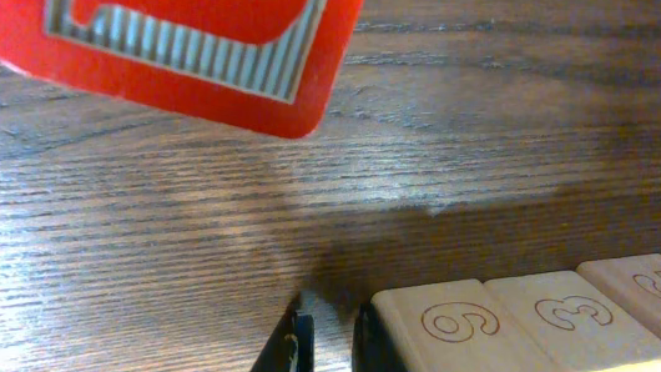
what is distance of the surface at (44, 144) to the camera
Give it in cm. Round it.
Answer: The surface at (44, 144) sits about 6 centimeters away.
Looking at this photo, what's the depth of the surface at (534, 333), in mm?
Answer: The surface at (534, 333) sits about 90 millimeters away.
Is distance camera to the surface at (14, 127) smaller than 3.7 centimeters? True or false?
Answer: false
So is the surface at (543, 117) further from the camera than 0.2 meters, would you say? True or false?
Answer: false
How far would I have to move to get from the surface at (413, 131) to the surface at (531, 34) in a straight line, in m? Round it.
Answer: About 0.03 meters.
